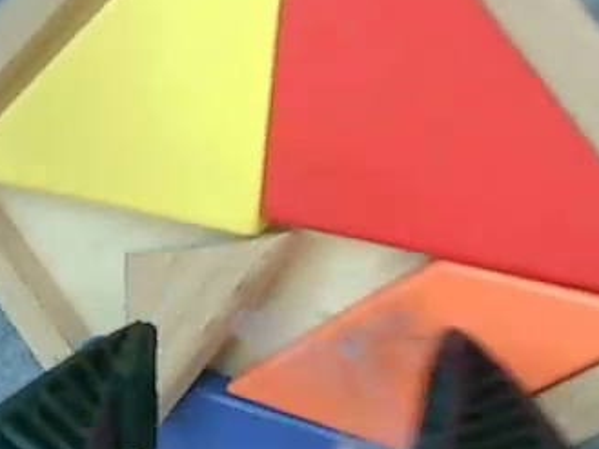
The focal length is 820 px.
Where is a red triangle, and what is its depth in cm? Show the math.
Position in the image: (419, 139)
Endpoints: (278, 221), (512, 44)
Size in the image = √((512 - 278)² + (221 - 44)²) = 293 px
Physical size ≈ 4.6 cm
Depth = focal length × physical size / size in the image = 820 × 4.6 / 293 = 12.9 cm
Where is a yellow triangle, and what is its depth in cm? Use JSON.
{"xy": [144, 120], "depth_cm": 14.9}
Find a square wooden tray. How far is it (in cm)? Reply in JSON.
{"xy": [48, 253], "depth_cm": 17.4}
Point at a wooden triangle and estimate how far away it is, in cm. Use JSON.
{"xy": [184, 289], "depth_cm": 15.6}
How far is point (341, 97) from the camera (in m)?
0.13
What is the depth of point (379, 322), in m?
0.14
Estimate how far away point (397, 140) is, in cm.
12.8
